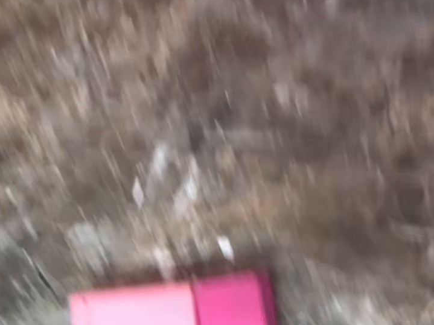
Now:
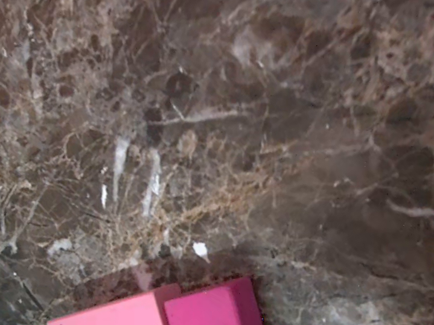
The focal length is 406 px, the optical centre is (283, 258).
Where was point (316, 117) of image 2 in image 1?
[338, 148]
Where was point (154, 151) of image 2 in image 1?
[192, 156]
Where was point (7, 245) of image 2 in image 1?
[20, 223]
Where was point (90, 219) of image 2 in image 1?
[118, 207]
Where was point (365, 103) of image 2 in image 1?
[376, 144]
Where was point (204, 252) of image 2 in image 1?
[228, 247]
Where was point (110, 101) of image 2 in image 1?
[156, 109]
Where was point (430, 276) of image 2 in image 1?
[415, 278]
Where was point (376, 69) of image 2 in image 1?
[387, 121]
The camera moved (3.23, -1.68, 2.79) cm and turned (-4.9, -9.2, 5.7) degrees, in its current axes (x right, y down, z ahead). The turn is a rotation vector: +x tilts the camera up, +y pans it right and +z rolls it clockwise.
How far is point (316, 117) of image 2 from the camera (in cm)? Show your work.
Match in image 1: (338, 148)
Lens distortion: small, but non-square pixels can throw off triangulation
Estimated depth ≈ 12.6 cm
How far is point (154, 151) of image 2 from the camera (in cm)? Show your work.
Match in image 1: (192, 156)
Lens distortion: small, but non-square pixels can throw off triangulation
Estimated depth ≈ 15.2 cm
